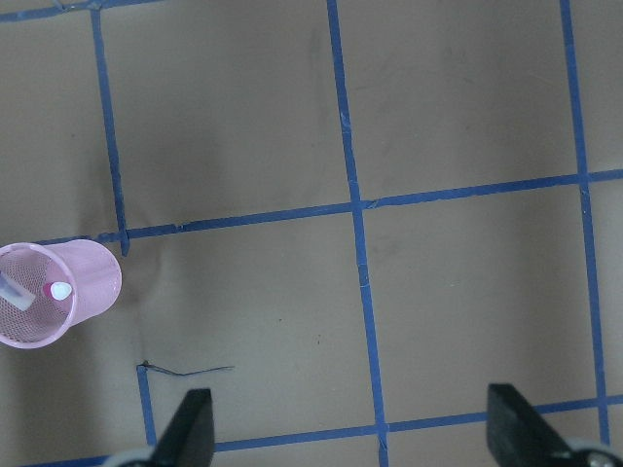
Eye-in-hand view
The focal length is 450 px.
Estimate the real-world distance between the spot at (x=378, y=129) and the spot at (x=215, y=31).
19.6 cm
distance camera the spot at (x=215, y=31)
46.7 cm
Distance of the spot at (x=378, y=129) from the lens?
47.1 cm
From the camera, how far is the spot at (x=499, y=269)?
47.7 cm
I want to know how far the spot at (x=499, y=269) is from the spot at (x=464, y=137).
14.3 cm
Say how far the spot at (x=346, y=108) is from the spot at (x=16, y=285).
36.1 cm
